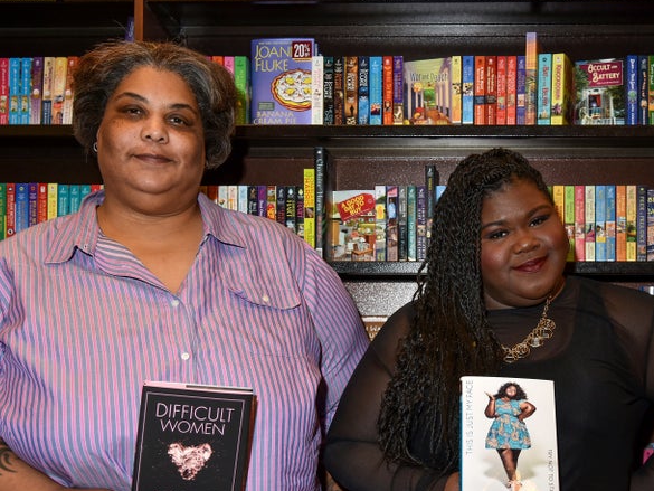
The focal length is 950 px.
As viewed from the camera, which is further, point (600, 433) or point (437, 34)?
point (437, 34)

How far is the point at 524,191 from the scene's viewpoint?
193cm

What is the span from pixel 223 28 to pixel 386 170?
726 mm

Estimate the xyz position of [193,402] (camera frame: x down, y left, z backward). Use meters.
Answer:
(0.26, 0.22, -1.56)

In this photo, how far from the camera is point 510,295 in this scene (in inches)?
75.8

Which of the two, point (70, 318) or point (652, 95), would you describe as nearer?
point (70, 318)

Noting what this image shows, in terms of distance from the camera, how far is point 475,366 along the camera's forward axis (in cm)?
186

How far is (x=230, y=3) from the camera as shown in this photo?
2902mm

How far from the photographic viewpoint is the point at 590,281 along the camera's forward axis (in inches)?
79.3

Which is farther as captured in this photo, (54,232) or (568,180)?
(568,180)

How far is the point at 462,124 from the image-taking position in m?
2.84

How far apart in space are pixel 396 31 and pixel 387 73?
283 millimetres

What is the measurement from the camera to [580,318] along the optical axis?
6.22 ft

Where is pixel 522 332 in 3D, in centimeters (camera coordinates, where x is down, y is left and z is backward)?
(18, -39, -190)

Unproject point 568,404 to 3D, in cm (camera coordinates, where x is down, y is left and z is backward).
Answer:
(30, -46, -179)

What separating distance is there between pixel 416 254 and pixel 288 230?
0.94 m

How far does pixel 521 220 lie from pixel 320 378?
1.68ft

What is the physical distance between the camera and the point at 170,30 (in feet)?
10.1

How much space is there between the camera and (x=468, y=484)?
168 cm

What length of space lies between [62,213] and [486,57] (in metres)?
1.42

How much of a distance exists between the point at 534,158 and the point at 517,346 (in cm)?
138
